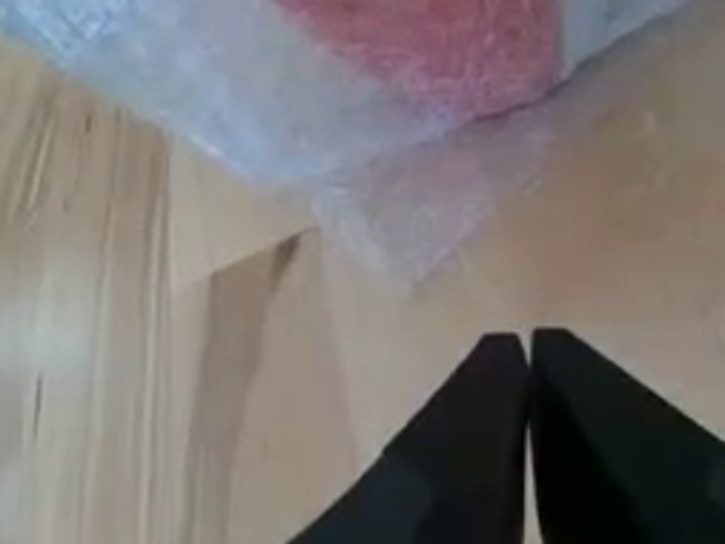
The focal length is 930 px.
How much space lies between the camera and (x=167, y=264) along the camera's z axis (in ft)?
0.816

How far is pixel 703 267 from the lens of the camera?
17.3 cm

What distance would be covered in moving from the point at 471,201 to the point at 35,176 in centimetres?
15.8

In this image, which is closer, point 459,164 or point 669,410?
point 669,410

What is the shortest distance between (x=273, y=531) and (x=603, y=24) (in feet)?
0.431

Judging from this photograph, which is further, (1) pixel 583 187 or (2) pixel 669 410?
(1) pixel 583 187

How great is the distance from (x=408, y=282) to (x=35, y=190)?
0.482 ft

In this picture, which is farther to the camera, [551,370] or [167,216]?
[167,216]

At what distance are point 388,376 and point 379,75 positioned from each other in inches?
2.48

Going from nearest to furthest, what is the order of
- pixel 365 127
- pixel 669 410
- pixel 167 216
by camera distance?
pixel 669 410 < pixel 365 127 < pixel 167 216

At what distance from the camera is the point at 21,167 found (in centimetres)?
31.0

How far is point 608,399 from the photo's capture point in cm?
8.3

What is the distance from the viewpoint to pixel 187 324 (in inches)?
9.14

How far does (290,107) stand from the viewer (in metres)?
0.203

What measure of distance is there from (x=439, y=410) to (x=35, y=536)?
16.6 cm

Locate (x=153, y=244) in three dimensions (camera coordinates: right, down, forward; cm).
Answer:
(-5.5, -0.8, 25.6)

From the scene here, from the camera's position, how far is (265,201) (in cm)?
24.4

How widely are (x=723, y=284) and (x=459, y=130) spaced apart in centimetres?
7.9

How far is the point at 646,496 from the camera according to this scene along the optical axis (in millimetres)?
66

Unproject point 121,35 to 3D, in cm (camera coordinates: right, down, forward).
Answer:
(-4.6, -4.6, 18.2)

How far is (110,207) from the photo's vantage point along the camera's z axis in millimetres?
275

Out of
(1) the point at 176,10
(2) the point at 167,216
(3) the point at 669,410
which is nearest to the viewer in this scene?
(3) the point at 669,410

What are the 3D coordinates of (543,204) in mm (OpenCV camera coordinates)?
(39, -15, 199)
